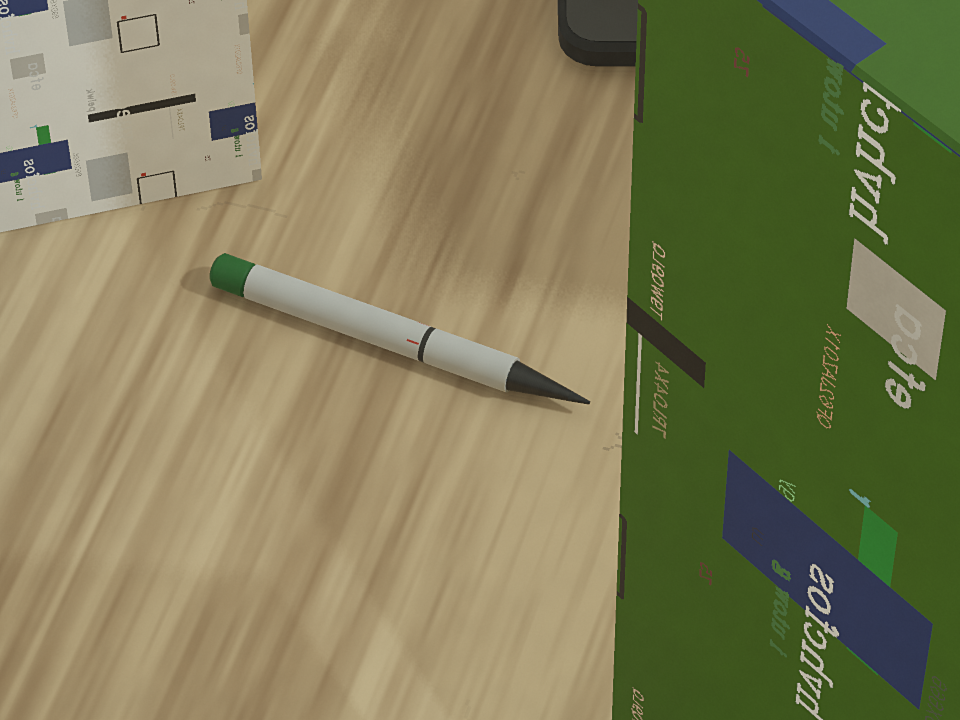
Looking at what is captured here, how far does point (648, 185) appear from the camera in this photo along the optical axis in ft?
1.69

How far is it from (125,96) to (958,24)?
1.191ft

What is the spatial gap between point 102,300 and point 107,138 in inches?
1.46

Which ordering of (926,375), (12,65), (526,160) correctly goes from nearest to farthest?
(926,375) → (12,65) → (526,160)

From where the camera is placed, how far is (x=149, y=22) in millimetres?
777

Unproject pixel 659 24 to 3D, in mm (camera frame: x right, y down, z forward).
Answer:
(25, -47, 487)

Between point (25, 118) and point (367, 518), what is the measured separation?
0.12m

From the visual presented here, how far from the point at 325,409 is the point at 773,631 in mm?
240

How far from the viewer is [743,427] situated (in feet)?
1.74

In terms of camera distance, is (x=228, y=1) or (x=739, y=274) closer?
(x=739, y=274)

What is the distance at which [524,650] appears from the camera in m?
0.74

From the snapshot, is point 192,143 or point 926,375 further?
point 192,143

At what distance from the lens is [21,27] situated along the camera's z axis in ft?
2.52

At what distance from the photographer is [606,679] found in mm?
737

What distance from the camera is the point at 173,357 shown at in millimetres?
793

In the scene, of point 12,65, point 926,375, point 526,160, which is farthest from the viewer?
point 526,160

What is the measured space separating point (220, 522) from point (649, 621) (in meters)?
0.19

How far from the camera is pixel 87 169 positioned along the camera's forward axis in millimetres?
808

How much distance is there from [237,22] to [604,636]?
0.530 ft

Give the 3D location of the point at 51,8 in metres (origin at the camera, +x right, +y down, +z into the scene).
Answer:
(-0.094, -0.077, 0.766)

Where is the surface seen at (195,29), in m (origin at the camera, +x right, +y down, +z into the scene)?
(-0.063, -0.074, 0.783)

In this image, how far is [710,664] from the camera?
0.58 metres

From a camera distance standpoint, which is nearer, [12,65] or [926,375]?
[926,375]
